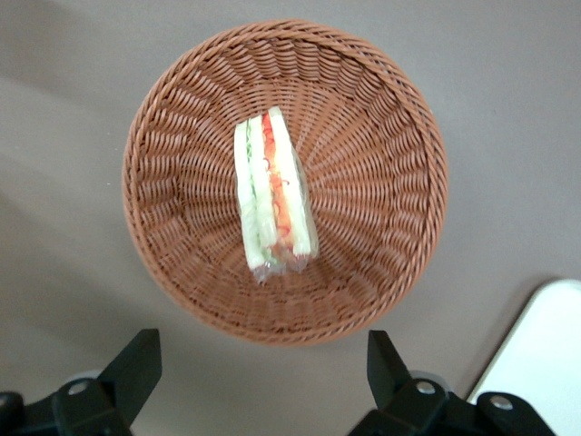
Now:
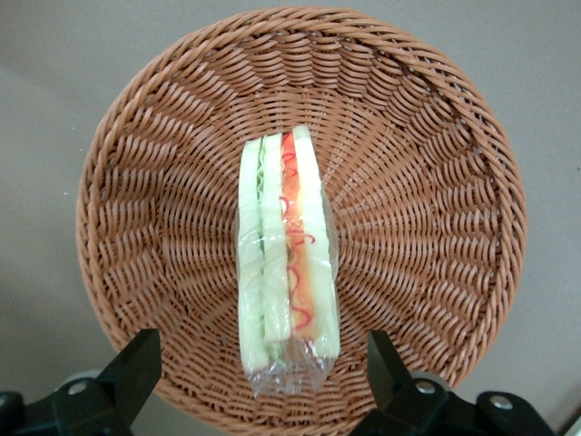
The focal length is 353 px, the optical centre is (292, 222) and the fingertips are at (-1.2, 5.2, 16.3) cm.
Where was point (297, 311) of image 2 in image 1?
[280, 228]
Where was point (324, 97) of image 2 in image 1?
[290, 84]
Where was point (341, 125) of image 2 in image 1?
[305, 103]
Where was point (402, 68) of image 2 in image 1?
[339, 55]
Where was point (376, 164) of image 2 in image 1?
[335, 129]
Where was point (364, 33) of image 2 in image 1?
[308, 34]
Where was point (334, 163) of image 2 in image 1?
[304, 131]
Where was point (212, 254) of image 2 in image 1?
[223, 214]
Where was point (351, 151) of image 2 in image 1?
[315, 121]
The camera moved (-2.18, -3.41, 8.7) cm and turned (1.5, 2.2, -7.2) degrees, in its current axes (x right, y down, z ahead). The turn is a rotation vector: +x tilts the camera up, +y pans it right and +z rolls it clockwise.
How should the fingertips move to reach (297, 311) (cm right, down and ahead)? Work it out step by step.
In image 1: (280, 228)
Lens distortion: small
Without the rotation = (280, 228) rotated by (-1.5, -2.2, 7.2) degrees = (265, 235)
Disparity in y = 235 - 311 = -76 px
Pixels from centre = 235 - 222 = 13 px
Depth = (focal length · move down - pixels from centre · move ahead) / disparity = (353 · (-3.41) - 13 · 8.7) / (-76) = (-1203.73 - 113.1) / (-76) = -1316.83 / (-76) = 17.3 cm
Right of the camera = (x - centre x) · depth / focal length = (297 - 292) · 17.3 / 353 = 0.2 cm
Down from the camera = (y - centre y) · depth / focal length = (311 - 222) · 17.3 / 353 = 4.4 cm
From the fingertips = (right, down, depth) - fingertips = (0.2, 4.4, 17.3) - (-1.2, 5.2, 16.3) = (1.4, -0.8, 1.0) cm
Would the fingertips close on that exact spot? maybe
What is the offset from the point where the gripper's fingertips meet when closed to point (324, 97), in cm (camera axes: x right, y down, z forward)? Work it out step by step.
In image 1: (290, 84)
Lens distortion: small
Without the rotation = (290, 84) rotated by (-1.5, -2.2, 7.2) degrees = (293, 95)
Disparity in x = 293 - 324 = -31 px
Pixels from centre = 293 - 292 = 1 px
Depth = (focal length · move right - pixels from centre · move ahead) / disparity = (353 · (-2.18) - 1 · 8.7) / (-31) = (-769.54 - 8.7) / (-31) = -778.24 / (-31) = 25.1 cm
Right of the camera = (x - centre x) · depth / focal length = (324 - 292) · 25.1 / 353 = 2.3 cm
Down from the camera = (y - centre y) · depth / focal length = (97 - 222) · 25.1 / 353 = -8.9 cm
From the fingertips = (right, down, depth) - fingertips = (2.3, -8.9, 25.1) - (-1.2, 5.2, 16.3) = (3.5, -14.1, 8.8) cm
Would the fingertips close on that exact spot? no
